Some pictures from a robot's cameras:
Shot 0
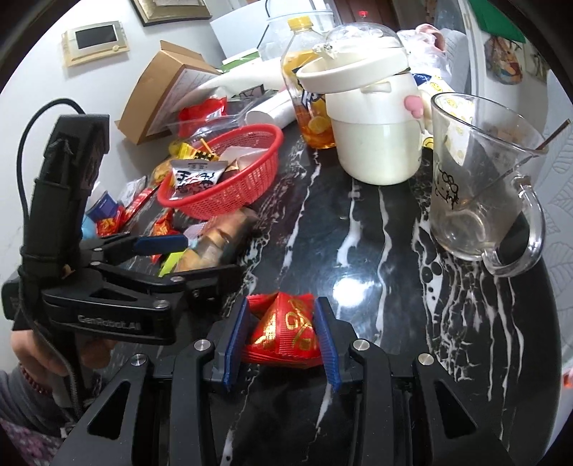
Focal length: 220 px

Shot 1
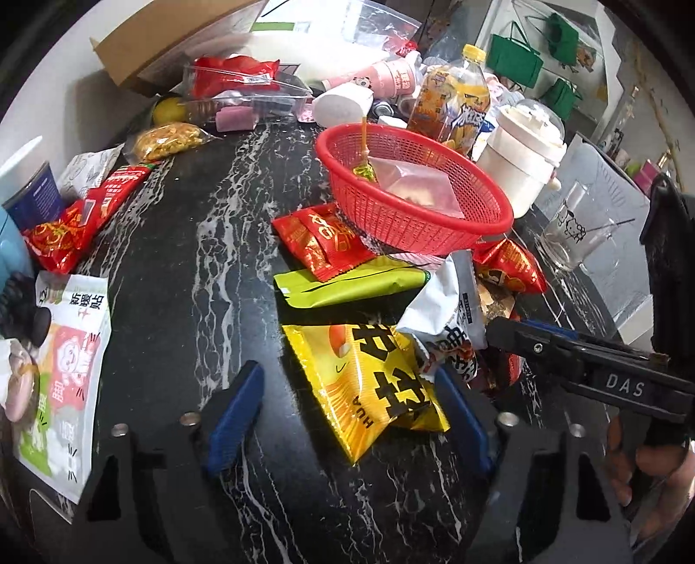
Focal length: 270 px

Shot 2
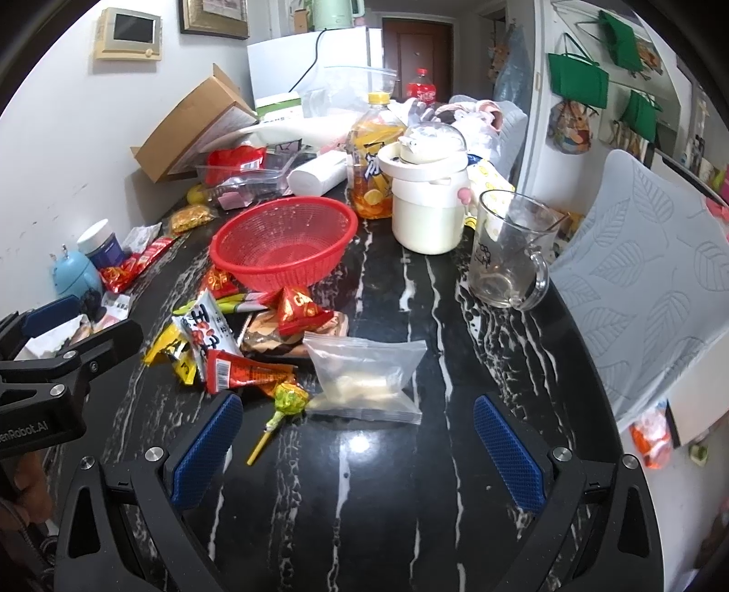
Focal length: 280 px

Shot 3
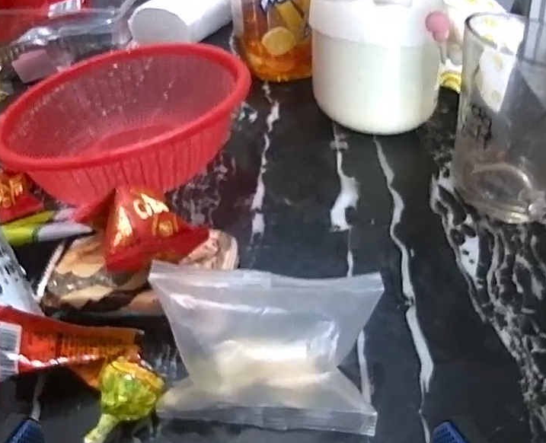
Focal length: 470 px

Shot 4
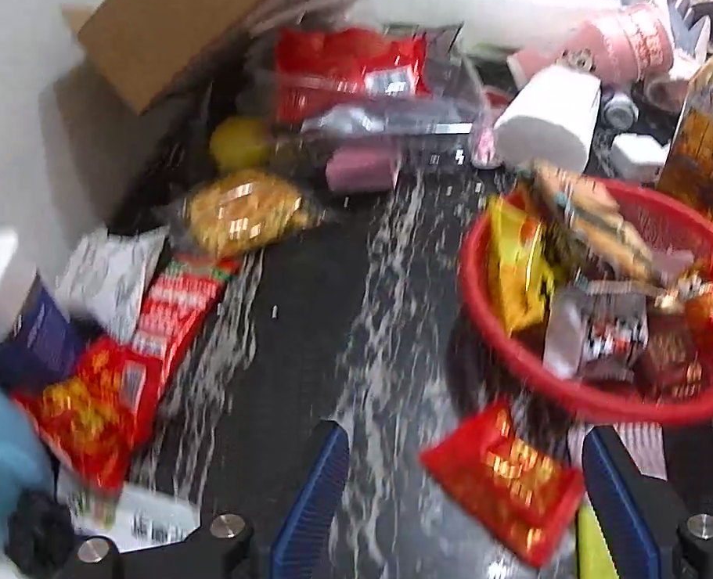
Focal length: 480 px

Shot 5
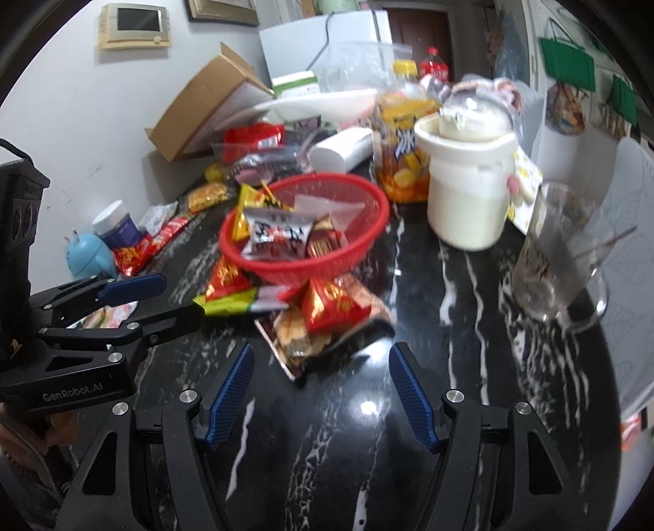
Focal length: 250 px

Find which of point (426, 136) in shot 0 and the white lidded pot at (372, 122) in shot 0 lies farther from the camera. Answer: Point (426, 136) in shot 0.
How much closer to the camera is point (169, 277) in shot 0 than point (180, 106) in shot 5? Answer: 23.4 cm.
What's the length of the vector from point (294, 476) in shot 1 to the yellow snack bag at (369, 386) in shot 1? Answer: 6.0 cm.
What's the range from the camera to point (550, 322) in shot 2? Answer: 27.3 cm.
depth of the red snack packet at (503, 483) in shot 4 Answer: 19.1 cm.
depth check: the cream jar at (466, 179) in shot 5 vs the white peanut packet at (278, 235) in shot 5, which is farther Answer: The white peanut packet.
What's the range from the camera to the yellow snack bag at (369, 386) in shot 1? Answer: 10.7 cm.
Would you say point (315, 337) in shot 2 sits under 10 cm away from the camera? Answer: No.
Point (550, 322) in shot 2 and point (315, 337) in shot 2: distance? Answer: 26.1 cm.
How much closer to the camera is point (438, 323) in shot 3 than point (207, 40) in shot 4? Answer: 7.9 cm.
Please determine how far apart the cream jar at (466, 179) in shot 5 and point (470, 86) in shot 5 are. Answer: 51.1 cm.
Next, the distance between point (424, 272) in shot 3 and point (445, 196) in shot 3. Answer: 7.1 cm.
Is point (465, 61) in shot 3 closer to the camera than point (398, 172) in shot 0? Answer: No.
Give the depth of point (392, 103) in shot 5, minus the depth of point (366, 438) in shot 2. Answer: 4.1 cm.
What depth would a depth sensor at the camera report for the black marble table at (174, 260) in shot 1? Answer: 16.1 cm.
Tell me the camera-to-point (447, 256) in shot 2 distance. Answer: 36.2 cm.
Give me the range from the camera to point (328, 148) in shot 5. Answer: 38.4 cm.
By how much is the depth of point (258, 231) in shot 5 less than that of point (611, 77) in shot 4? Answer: 18.6 cm.
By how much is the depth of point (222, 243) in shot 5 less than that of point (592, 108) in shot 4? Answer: 13.9 cm.
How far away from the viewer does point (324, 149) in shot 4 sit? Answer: 38.1 cm.
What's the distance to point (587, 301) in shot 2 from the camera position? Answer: 44.1 cm.
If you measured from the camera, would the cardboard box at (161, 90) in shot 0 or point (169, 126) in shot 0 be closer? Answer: The cardboard box at (161, 90) in shot 0.
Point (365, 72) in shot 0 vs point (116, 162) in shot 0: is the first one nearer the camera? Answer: Yes.
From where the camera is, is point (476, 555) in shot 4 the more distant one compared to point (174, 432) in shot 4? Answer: No.
